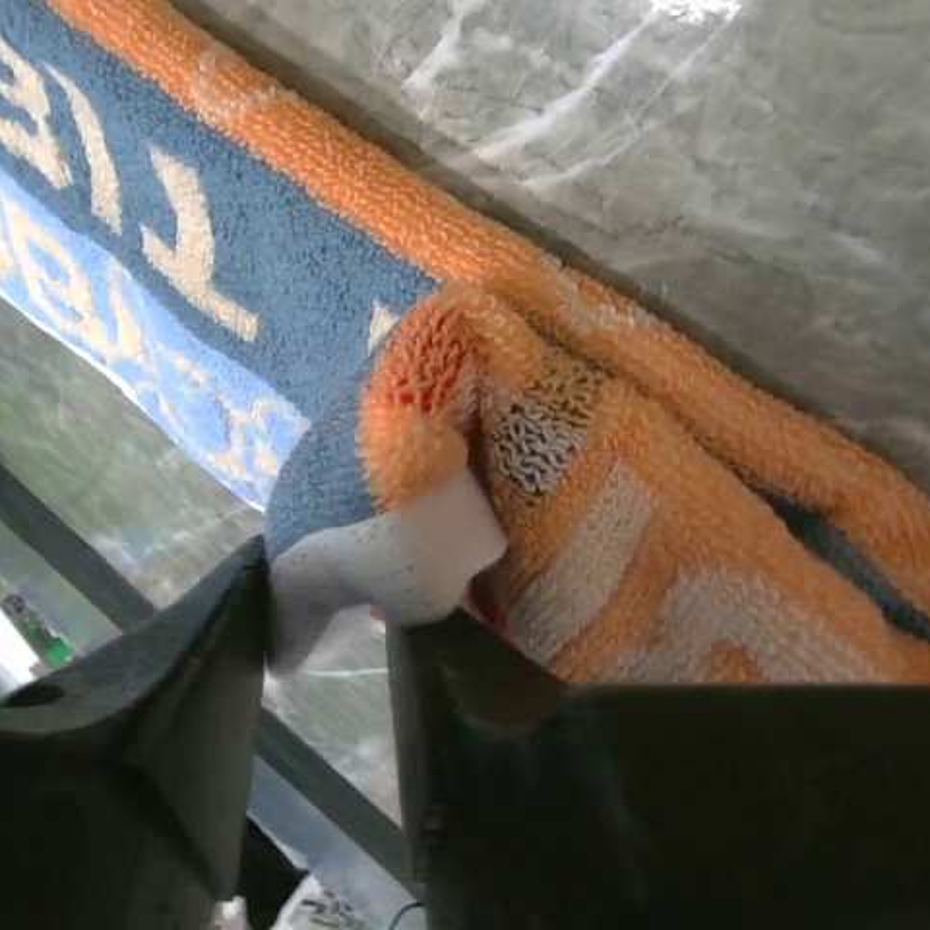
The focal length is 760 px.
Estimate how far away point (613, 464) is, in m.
0.09
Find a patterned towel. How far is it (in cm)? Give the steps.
Location: (655, 524)
Edge pixels: (284, 472), (898, 475)
Apparent span = √((898 - 284)² + (475 - 472)²) = 614 px
Physical span ≈ 8.0 cm
Distance from the camera = focal length · physical span / apparent span = 760 · 8.0 / 614 = 9.9 cm
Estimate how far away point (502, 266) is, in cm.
10.3
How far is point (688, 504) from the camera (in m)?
0.09
